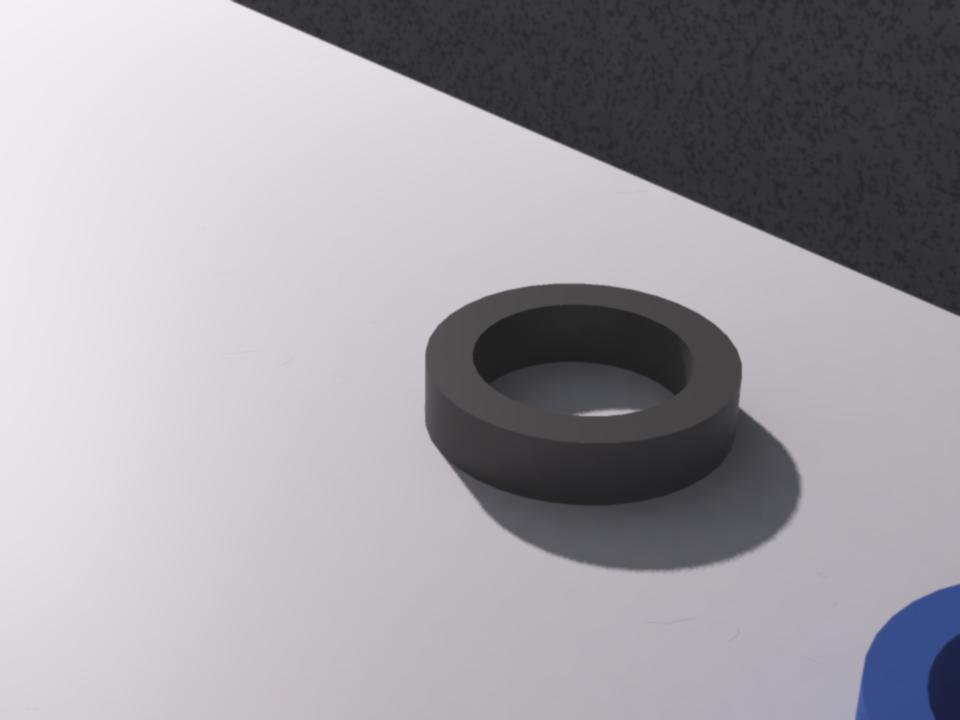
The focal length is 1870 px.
How far is the surface at (909, 586) located from the surface at (600, 215)? Answer: Approximately 26.8 centimetres.
How far away from the viewer does the surface at (481, 335) sit? Answer: Approximately 65.5 centimetres.
Could you estimate how far the surface at (600, 215) is from the camera? Answer: Approximately 79.4 centimetres.
Estimate depth: the surface at (521, 409). Answer: Approximately 61.2 centimetres.
What's the distance to the surface at (373, 236) from the camera position? Answer: Approximately 77.2 centimetres.
From where the camera is, is the surface at (671, 401) the more distant one compared to the surface at (628, 198)? Yes or no? Answer: No.
Can you measure the surface at (671, 401) to the surface at (373, 236)? Answer: Approximately 19.8 centimetres.
Range to the surface at (909, 586)? Answer: Approximately 57.4 centimetres.
